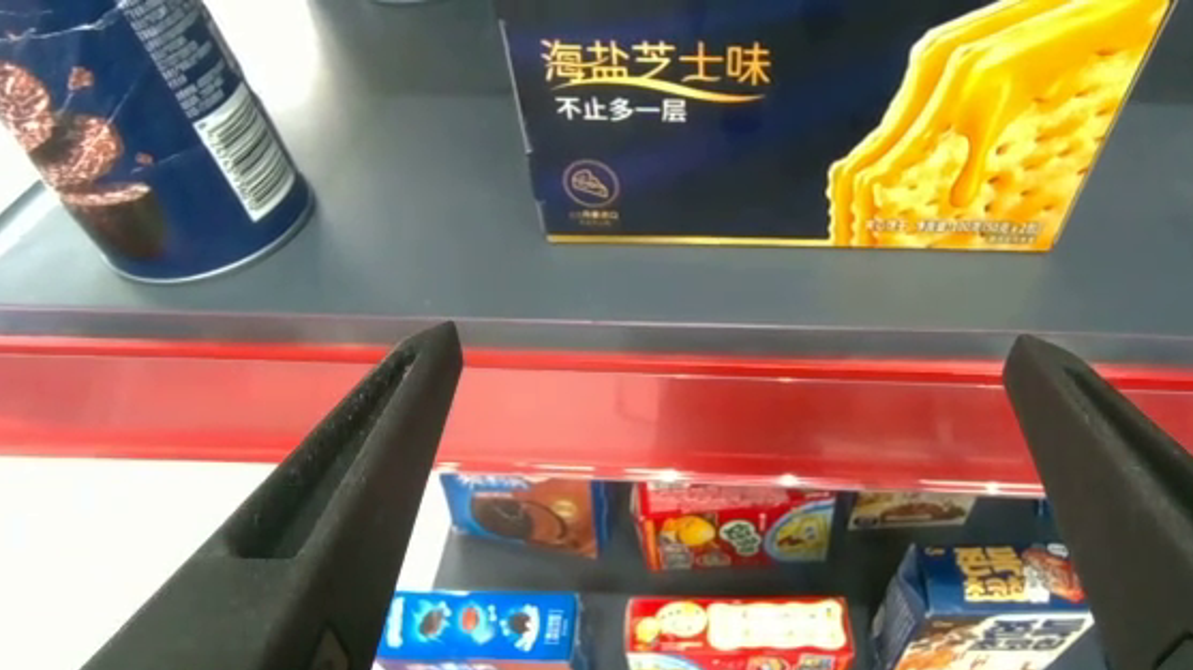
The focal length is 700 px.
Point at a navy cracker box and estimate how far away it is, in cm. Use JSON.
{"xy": [825, 118], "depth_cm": 17.7}
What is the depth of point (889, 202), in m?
0.195
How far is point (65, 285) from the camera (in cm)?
20.1
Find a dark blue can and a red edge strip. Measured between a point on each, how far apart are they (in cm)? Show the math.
Dark blue can: pixel (176, 129), depth ≈ 17.8 cm
Red edge strip: pixel (699, 397), depth ≈ 18.8 cm
Offset across the image ≈ 15.1 cm
Depth offset = 18.8 - 17.8 = 1.0 cm
Straight-line distance = sqrt(offset across the image^2 + depth offset^2) = sqrt(15.1^2 + 1.0^2) = 15.1 cm
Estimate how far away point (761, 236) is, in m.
0.206
